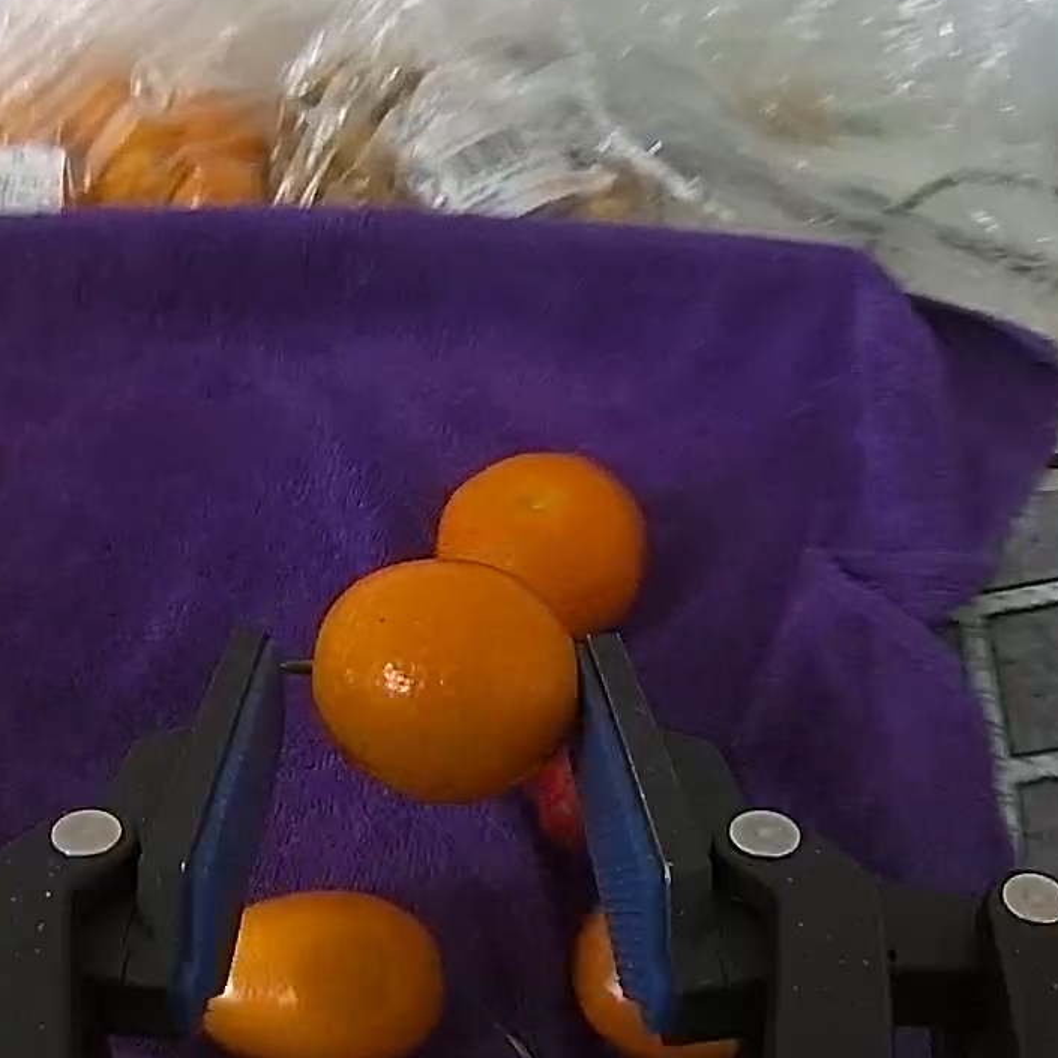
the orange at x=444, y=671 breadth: 1.3 in
